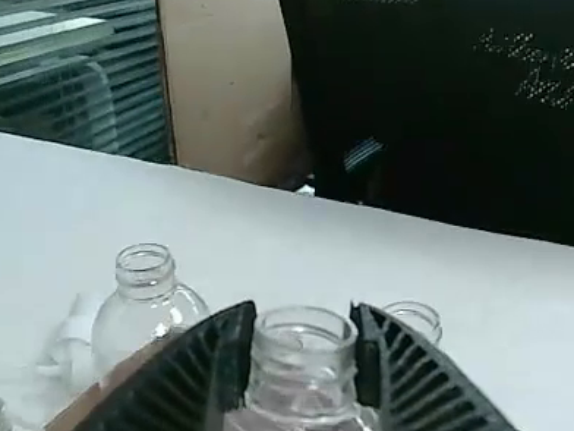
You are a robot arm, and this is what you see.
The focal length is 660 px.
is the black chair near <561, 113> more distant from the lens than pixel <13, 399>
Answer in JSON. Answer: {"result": true}
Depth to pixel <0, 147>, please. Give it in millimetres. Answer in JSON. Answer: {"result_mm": 721}
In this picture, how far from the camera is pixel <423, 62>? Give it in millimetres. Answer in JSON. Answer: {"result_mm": 564}
